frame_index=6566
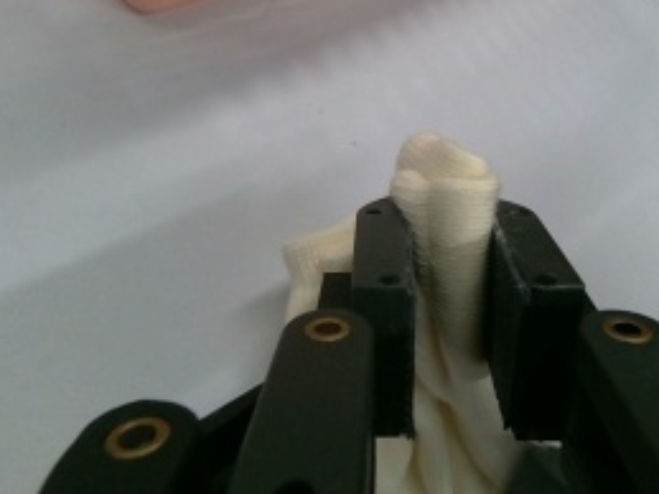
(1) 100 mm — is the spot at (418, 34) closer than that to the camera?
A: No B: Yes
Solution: A: No
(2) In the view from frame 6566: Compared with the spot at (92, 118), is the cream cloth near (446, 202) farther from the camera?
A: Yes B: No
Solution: B: No
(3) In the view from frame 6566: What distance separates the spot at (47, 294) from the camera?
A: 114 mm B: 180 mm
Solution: A: 114 mm
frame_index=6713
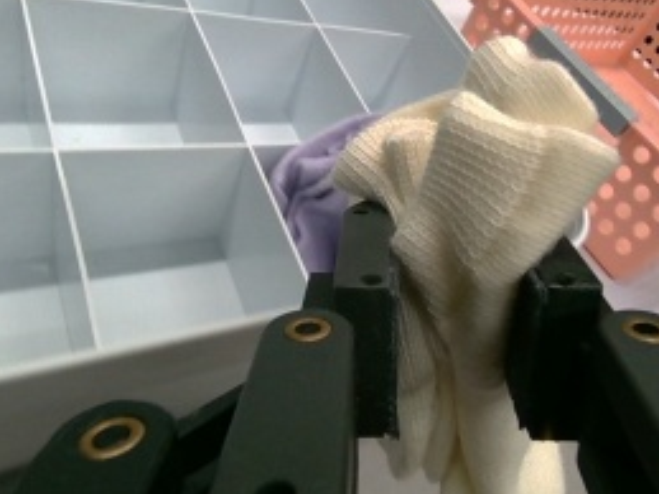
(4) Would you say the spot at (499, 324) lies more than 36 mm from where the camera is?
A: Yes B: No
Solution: A: Yes
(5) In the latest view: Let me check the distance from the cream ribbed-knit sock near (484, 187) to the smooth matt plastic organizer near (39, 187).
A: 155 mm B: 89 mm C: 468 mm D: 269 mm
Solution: A: 155 mm
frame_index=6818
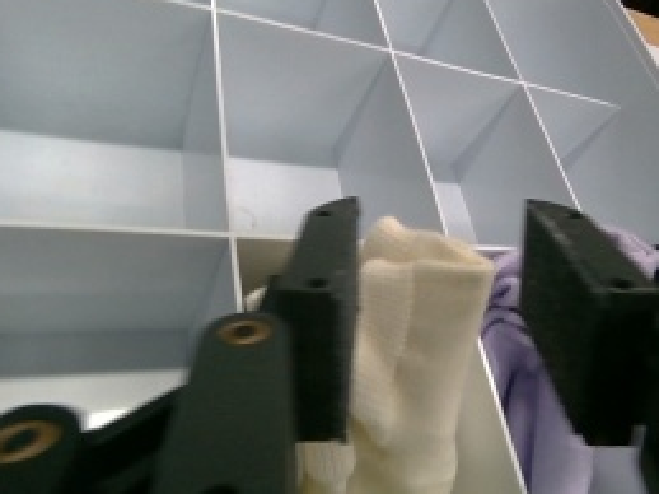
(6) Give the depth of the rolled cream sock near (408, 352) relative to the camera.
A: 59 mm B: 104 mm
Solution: B: 104 mm
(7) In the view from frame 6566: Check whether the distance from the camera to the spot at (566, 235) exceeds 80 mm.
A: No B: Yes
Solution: B: Yes
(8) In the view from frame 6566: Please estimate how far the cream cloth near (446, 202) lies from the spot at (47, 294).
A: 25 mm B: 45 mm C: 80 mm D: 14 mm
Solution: C: 80 mm
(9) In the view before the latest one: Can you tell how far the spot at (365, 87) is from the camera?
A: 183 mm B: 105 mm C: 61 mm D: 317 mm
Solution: D: 317 mm
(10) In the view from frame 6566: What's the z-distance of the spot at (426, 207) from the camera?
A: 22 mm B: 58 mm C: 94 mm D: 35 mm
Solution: C: 94 mm
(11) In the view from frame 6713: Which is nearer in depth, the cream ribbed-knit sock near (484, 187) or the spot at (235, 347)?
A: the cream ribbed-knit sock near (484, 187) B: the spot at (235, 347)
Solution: A: the cream ribbed-knit sock near (484, 187)
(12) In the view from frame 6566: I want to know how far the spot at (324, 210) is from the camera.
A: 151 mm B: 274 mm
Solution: A: 151 mm
